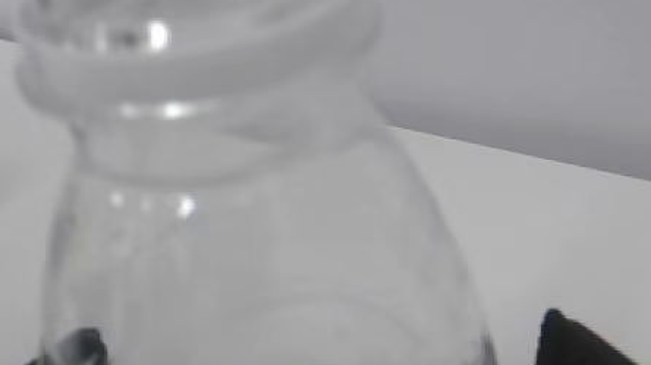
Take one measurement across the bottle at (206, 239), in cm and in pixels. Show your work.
True size ≈ 17.1 cm
Edge pixels: (50, 256), (439, 216)
Apparent size = √((439 - 50)² + (256 - 216)²) = 391 px
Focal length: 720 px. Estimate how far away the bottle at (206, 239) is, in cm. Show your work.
Depth = focal length × true size / apparent size = 720 × 17.1 / 391 = 31.5 cm
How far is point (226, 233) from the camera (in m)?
0.323
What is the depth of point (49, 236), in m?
0.320
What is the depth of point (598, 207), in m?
0.294
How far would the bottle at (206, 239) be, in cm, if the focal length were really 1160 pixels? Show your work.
Depth = focal length × true size / apparent size = 1160 × 17.1 / 391 = 50.7 cm
